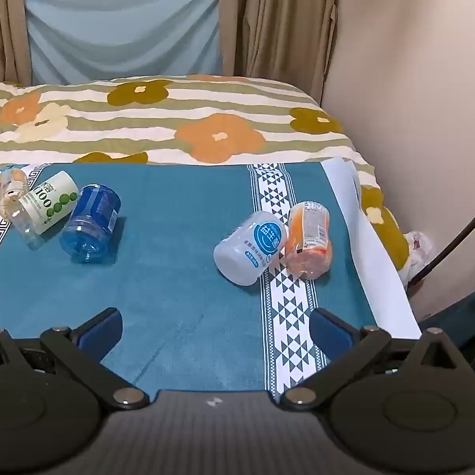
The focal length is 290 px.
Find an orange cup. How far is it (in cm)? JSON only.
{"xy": [309, 242], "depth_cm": 32.2}
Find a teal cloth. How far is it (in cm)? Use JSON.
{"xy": [178, 275], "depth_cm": 35.6}
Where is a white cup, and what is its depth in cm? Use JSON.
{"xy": [249, 251], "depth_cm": 31.0}
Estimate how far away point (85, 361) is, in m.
0.069
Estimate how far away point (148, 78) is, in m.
1.173
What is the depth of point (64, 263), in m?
0.357
